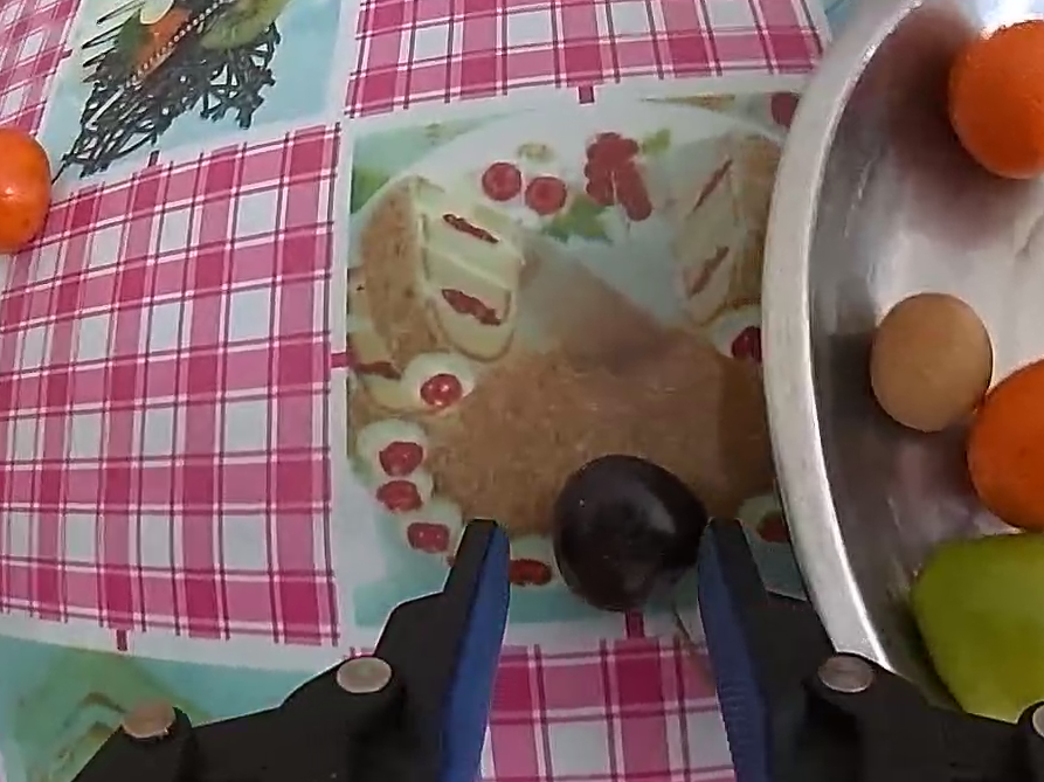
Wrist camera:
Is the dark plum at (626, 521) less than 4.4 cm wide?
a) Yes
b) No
a
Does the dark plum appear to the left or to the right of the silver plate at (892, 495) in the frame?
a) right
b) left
b
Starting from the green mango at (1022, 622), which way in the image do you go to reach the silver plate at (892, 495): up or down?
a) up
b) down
a
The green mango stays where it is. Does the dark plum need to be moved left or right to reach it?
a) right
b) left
a
